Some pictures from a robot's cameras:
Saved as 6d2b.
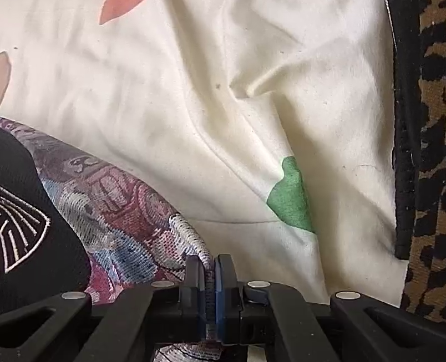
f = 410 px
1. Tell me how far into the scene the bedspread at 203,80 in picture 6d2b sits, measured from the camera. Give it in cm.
25.3 cm.
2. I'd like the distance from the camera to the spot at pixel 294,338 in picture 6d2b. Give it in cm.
7.3 cm.
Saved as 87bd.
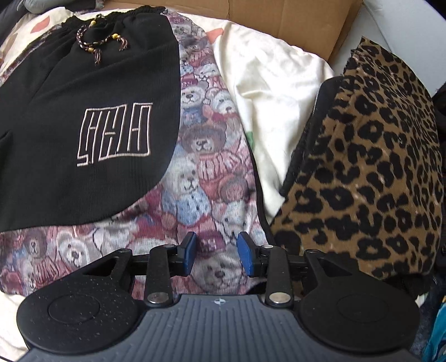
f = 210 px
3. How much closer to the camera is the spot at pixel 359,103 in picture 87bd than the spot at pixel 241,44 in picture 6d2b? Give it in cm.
9.7 cm.
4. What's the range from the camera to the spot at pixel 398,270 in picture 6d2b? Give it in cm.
18.3 cm.
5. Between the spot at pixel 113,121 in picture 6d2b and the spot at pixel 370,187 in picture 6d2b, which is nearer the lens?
The spot at pixel 370,187 in picture 6d2b.
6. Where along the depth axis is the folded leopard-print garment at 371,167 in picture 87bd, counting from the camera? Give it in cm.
15.2 cm.
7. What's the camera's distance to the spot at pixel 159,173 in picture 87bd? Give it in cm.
17.9 cm.
